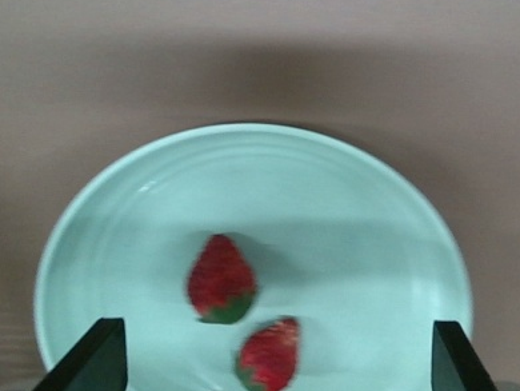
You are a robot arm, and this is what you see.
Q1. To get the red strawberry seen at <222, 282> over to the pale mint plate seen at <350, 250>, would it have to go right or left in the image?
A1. right

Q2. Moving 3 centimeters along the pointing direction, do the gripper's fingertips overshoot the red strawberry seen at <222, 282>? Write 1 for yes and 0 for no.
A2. 0

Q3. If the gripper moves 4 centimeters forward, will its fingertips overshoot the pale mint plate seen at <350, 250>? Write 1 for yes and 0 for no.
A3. 0

